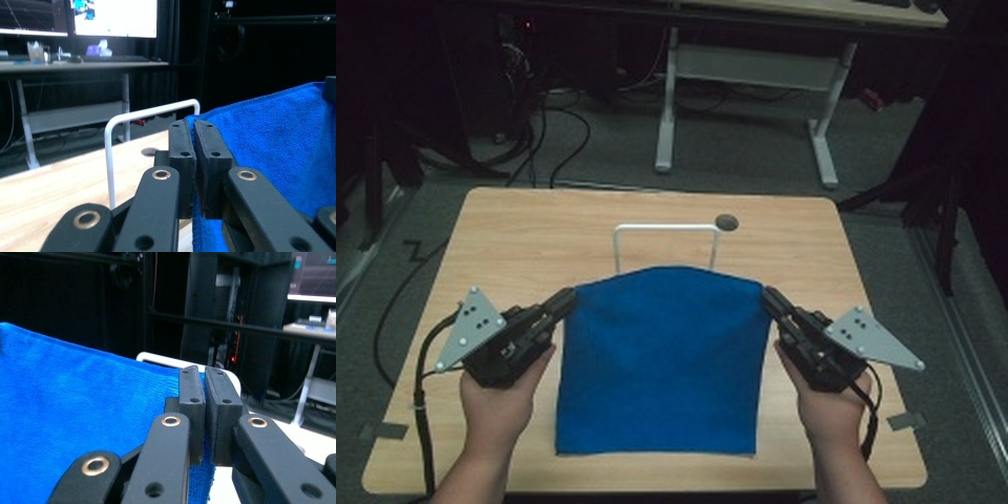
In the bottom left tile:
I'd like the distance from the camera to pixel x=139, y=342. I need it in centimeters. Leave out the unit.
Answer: 167.2
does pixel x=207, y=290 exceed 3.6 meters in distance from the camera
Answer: no
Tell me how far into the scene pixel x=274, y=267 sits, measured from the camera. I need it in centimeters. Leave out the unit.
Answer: 154.5
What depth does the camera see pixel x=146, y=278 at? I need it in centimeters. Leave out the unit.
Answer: 145.8
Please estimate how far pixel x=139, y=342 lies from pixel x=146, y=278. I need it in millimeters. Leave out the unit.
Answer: 439
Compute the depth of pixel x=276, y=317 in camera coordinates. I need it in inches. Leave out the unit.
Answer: 58.3
